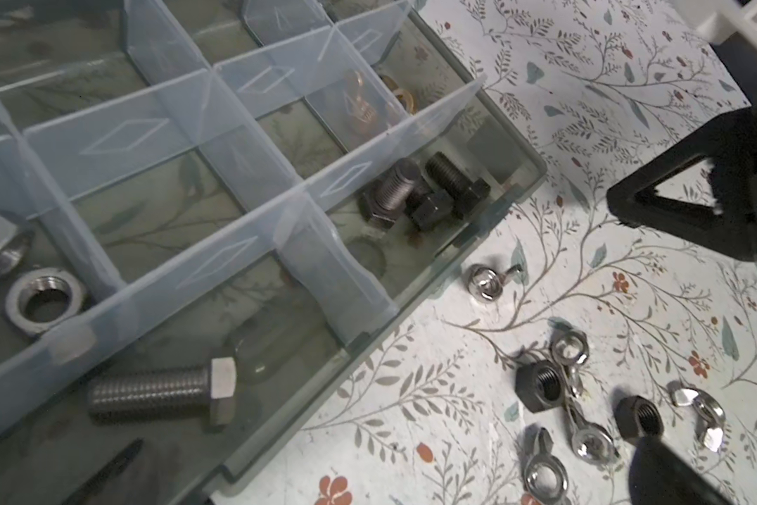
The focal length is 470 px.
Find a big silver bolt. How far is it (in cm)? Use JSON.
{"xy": [137, 395], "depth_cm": 16.9}
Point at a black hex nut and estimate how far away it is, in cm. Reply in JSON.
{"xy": [541, 383], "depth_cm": 26.3}
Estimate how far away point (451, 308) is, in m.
0.267
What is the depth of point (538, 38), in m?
0.450
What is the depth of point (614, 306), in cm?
32.4
